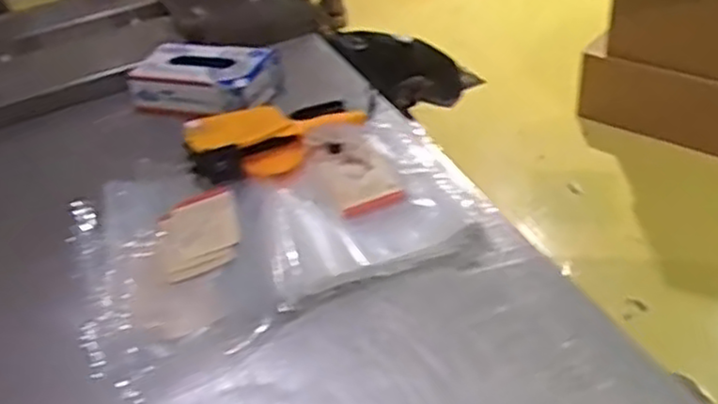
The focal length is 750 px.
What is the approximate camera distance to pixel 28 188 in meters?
1.11

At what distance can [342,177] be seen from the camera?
1063 mm

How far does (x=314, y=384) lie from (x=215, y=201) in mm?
373

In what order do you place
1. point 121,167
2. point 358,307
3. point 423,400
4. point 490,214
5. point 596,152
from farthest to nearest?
point 596,152, point 121,167, point 490,214, point 358,307, point 423,400

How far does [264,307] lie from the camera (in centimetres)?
88.2

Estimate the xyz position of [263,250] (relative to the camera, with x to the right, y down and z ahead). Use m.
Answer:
(-0.121, 0.061, 0.943)

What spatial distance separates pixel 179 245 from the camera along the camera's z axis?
1001 mm

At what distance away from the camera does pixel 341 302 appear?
879 mm

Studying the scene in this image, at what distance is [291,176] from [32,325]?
0.40 m

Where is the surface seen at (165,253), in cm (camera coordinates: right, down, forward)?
(-25.6, 6.8, 98.8)

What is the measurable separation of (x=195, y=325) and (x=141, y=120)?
0.54 m

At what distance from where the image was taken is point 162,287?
3.095 feet

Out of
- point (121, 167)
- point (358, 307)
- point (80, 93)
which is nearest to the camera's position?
point (358, 307)

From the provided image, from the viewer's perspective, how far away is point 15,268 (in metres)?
0.99

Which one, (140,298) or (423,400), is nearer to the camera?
(423,400)

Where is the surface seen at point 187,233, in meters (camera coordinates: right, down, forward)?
(-0.236, 0.043, 1.027)

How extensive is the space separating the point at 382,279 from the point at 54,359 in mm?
393

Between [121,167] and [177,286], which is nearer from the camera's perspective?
[177,286]

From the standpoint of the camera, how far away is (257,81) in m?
1.27

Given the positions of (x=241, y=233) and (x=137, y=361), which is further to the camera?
(x=241, y=233)

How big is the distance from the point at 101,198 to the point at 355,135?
38.4 centimetres

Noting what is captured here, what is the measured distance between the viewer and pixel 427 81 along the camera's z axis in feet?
5.38

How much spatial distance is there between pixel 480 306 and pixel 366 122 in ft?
1.31
